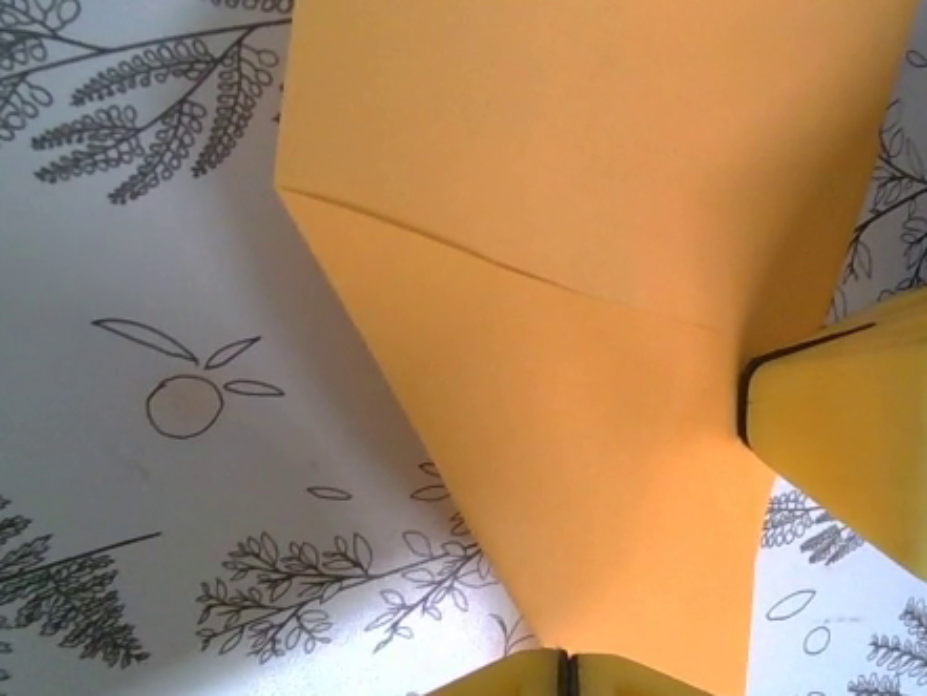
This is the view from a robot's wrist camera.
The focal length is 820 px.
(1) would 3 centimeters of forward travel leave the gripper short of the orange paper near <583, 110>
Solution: yes
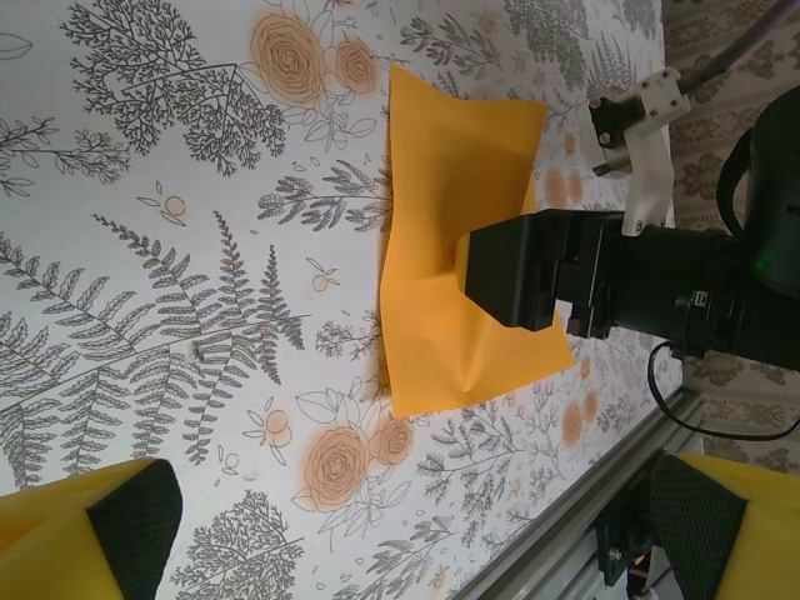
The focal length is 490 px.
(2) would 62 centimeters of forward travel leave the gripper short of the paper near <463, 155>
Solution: no
